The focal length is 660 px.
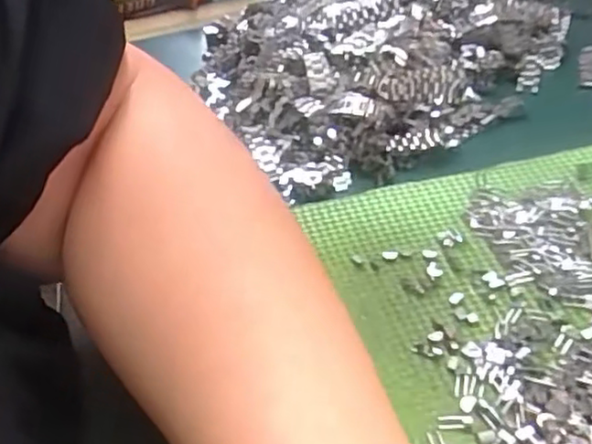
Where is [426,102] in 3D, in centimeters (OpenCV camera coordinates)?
(7.4, -6.8, 38.5)

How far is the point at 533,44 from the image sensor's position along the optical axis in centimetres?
44.6

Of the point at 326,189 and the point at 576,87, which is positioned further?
the point at 576,87

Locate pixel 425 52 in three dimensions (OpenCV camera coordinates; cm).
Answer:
(8.1, -10.7, 42.5)

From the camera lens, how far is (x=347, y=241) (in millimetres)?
329

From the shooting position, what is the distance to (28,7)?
192mm

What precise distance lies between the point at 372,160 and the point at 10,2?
22.6 centimetres

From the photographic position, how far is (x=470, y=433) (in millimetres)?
248

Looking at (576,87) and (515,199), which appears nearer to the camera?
(515,199)

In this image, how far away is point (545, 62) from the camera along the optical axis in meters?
0.447

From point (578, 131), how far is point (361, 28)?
15.1cm

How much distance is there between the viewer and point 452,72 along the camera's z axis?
0.413 metres

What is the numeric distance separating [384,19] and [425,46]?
0.110ft

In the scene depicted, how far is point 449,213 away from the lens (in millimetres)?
337

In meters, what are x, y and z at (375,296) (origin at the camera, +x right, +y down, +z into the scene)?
(0.036, 0.034, 0.303)

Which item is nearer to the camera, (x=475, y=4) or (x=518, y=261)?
(x=518, y=261)

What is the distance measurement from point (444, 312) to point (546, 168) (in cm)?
11.5

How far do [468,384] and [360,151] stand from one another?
156 mm

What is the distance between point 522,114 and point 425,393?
0.226 meters

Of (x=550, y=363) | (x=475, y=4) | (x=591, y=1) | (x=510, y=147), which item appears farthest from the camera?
(x=591, y=1)

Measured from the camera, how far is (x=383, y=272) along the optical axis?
313 millimetres

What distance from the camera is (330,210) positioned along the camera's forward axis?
1.146ft

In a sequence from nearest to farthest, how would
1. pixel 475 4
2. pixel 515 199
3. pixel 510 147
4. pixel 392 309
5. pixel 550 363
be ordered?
pixel 550 363, pixel 392 309, pixel 515 199, pixel 510 147, pixel 475 4
